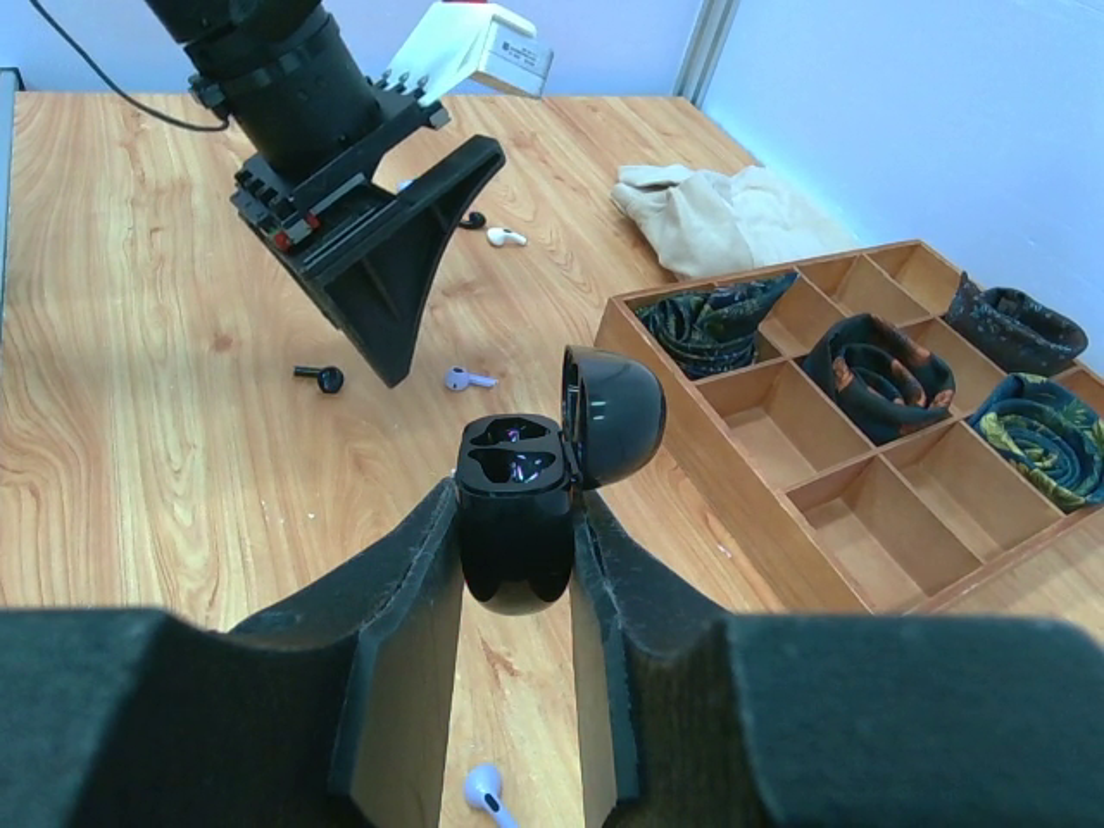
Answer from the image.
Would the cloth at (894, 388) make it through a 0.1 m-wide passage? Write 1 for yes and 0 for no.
1

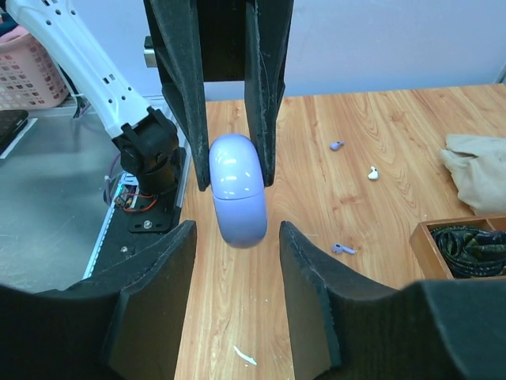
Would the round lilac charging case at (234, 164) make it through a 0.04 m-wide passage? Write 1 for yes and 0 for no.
1

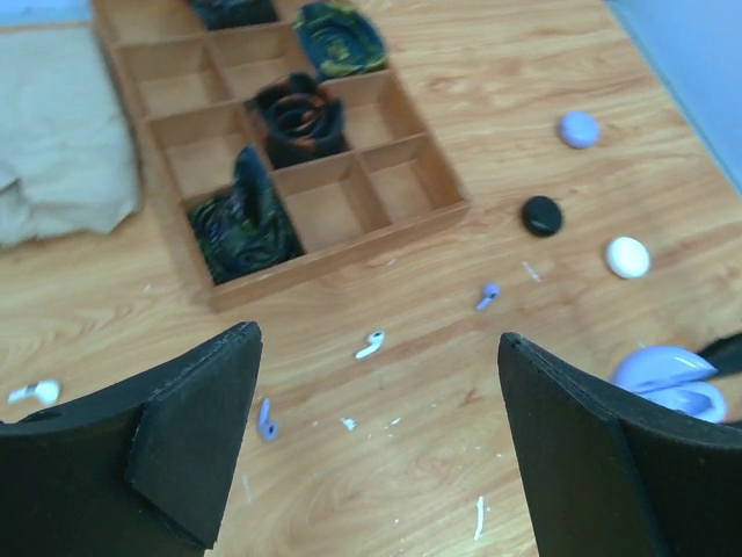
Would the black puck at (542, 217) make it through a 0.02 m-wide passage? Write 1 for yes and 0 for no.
0

